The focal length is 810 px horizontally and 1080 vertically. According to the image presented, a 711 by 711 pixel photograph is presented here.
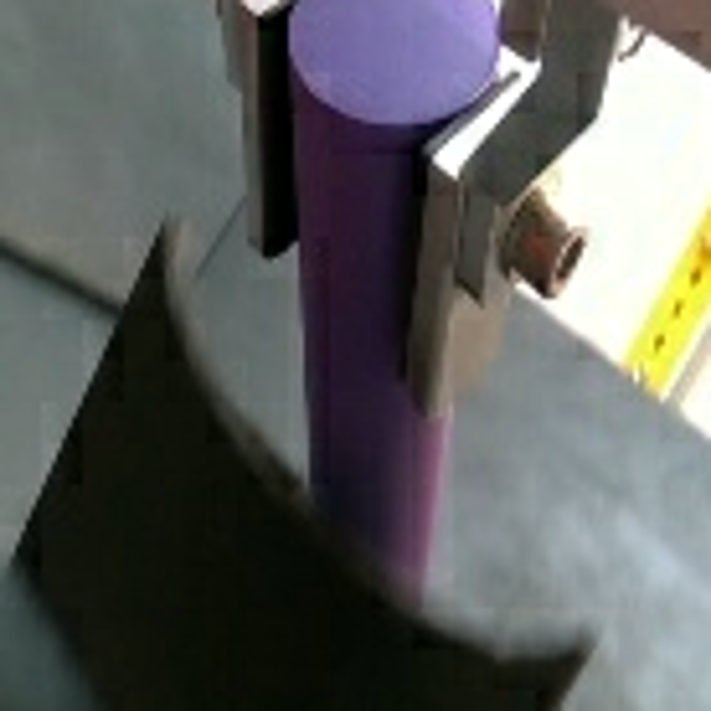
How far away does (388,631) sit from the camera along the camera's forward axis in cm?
14.5

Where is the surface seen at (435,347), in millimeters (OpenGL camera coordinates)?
(12, 1, -125)

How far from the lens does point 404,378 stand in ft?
0.481

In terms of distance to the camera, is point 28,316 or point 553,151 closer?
point 553,151

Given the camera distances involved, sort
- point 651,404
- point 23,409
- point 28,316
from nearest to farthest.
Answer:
point 23,409 → point 28,316 → point 651,404

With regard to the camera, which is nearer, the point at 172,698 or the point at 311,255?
the point at 311,255

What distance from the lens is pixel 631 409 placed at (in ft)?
1.556

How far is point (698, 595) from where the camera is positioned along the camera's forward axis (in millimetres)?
396

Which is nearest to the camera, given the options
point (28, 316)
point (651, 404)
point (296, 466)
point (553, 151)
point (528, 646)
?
point (553, 151)

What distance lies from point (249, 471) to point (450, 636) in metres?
0.050

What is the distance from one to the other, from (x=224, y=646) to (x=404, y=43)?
94 mm

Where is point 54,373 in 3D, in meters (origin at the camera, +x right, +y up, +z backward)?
(-0.123, -0.006, -0.323)

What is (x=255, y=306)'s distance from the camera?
1.667 ft

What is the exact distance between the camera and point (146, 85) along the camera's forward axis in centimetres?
50.2

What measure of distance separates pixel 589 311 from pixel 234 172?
0.272 m

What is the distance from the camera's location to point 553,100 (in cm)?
10.4

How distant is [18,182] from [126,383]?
0.846ft

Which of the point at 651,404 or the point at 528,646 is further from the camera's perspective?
the point at 651,404

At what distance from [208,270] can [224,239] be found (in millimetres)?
27

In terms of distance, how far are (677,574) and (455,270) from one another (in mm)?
335

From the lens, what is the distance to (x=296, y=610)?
0.155m

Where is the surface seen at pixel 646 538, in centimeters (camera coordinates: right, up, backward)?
(14.9, -7.1, -41.6)

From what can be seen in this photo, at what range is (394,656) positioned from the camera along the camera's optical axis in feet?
0.472
